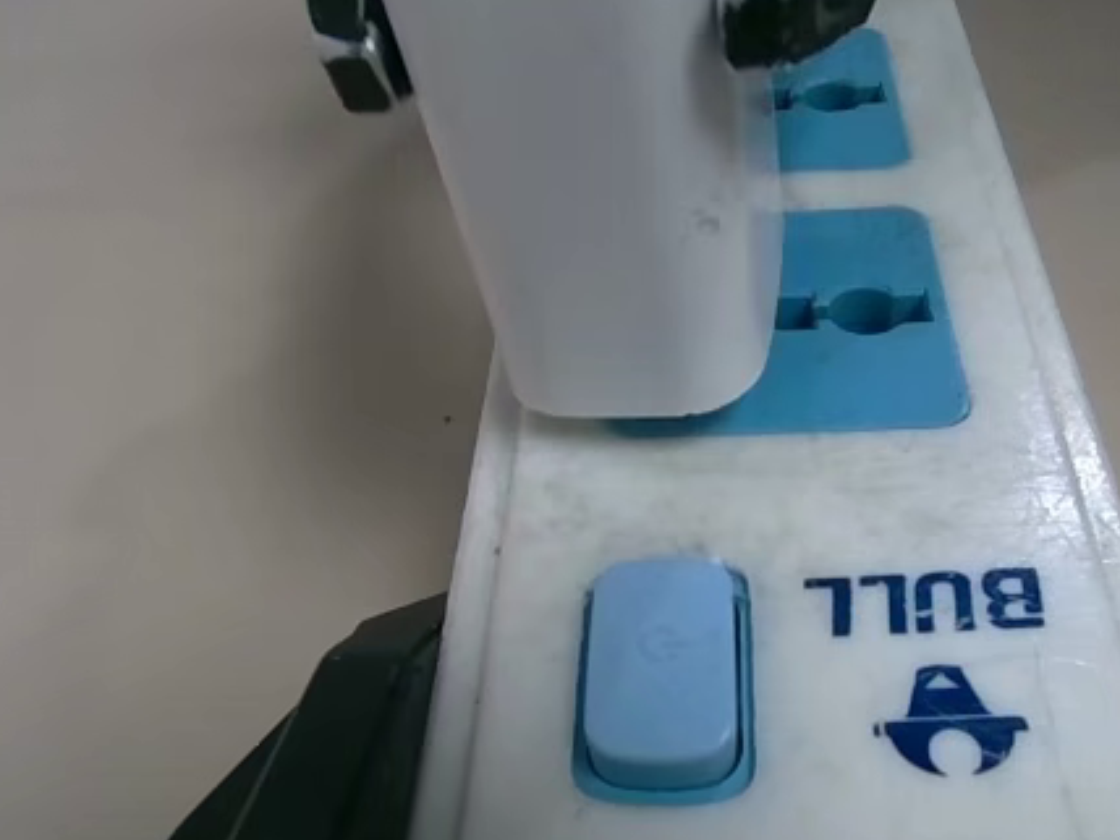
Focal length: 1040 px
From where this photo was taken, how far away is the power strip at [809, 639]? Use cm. 7.8 centimeters
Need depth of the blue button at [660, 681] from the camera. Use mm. 73 millimeters
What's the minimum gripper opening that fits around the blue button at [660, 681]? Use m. 0.012 meters
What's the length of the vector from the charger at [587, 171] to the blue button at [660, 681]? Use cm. 3.5 centimeters
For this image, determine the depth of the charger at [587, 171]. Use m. 0.068 meters
